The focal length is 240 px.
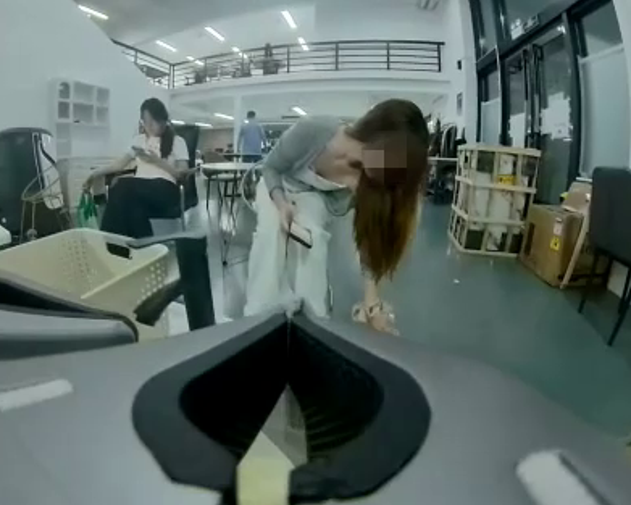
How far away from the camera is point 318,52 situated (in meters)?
4.799

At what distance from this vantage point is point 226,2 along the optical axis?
12.378ft

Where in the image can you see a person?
(326,207)

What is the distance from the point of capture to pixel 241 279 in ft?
4.849

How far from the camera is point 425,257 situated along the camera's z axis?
1919 millimetres

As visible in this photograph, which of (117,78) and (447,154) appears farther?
(447,154)

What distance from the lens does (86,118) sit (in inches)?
93.54

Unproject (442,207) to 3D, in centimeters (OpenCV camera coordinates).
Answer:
(198.8, -63.2, 356.2)

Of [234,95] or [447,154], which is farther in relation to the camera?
[234,95]

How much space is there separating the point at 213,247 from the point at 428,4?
6789mm

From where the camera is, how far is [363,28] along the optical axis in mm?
4294

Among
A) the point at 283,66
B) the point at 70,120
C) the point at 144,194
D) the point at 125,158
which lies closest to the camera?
the point at 144,194

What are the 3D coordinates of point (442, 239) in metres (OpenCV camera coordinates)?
(1.236, -0.088, 2.272)

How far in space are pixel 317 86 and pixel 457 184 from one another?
4590mm

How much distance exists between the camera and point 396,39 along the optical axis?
427.9 centimetres

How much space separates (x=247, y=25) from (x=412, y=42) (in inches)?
173.56

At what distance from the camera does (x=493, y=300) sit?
132.5 cm

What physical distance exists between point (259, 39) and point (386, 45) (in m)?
3.662
